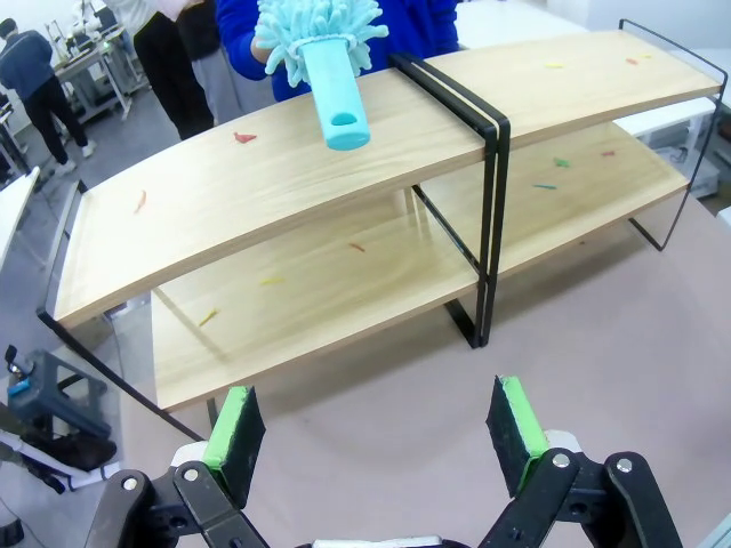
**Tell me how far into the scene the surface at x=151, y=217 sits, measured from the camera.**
Approximately 33.5 cm

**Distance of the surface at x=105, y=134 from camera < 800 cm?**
Yes

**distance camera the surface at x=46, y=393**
Approximately 121.4 cm

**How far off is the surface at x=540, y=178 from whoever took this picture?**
Approximately 54.2 cm

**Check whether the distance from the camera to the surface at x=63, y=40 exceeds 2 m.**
Yes

